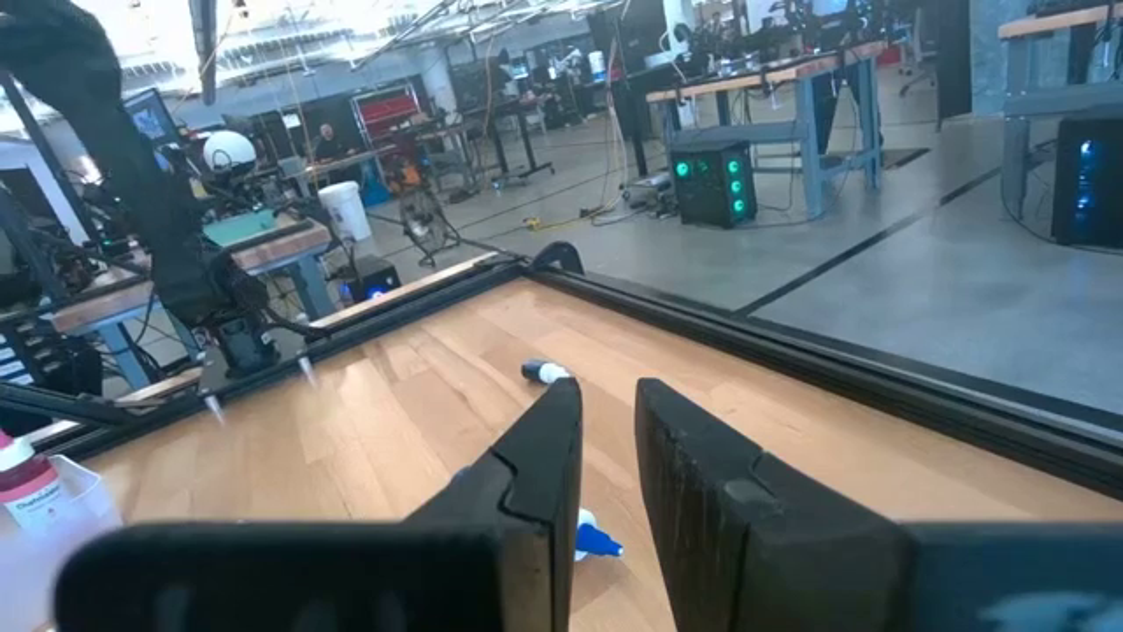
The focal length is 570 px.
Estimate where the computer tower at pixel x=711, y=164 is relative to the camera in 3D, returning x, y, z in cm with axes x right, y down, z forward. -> (89.3, -89.2, 334.1)
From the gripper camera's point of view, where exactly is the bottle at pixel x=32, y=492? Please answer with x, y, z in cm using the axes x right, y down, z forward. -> (-40.7, 13.6, 43.8)
